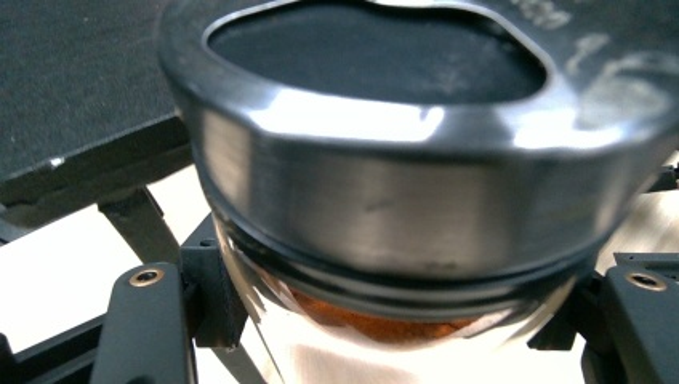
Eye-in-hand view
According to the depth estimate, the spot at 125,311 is 6.2 cm from the camera.
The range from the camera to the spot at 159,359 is 5.3 cm.
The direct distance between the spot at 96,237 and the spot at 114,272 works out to 5.6 cm.
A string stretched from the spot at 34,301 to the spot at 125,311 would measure 34.7 cm.
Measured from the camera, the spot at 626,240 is 33.5 cm away.
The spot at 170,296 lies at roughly 6.5 cm from the camera.
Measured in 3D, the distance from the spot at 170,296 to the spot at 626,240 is 41.3 cm.
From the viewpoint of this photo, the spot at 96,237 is 35.5 cm away.
